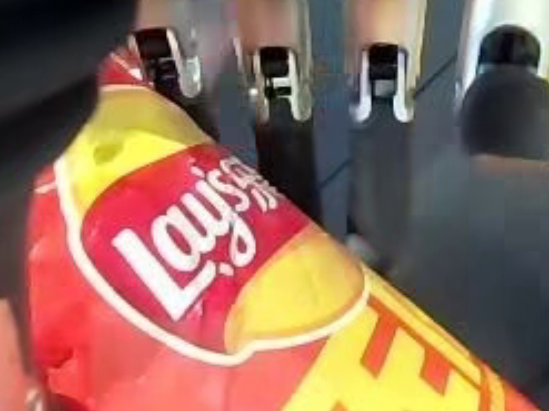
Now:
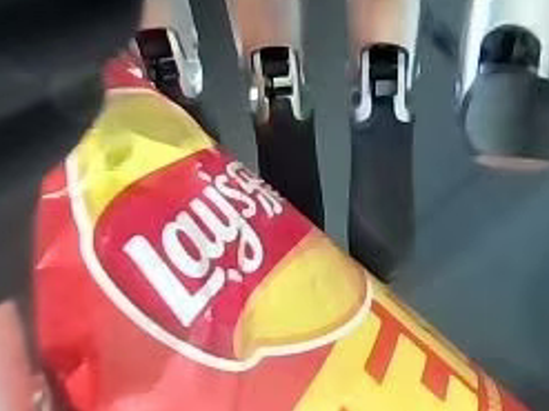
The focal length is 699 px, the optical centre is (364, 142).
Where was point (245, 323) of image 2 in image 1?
moved
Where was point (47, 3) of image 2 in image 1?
on the gripper
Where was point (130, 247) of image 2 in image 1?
moved
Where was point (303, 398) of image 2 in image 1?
moved
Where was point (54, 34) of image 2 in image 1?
on the gripper
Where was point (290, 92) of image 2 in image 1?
on the gripper
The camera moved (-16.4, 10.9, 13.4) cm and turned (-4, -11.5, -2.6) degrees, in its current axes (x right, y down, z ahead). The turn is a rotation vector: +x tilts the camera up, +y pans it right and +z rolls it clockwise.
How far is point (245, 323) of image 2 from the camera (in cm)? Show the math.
Match in image 1: it moved, so can't triangulate
Depth ≈ 9.1 cm
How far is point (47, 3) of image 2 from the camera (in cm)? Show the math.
Match in image 1: it moves with the camera, so can't triangulate
Depth ≈ 5.7 cm
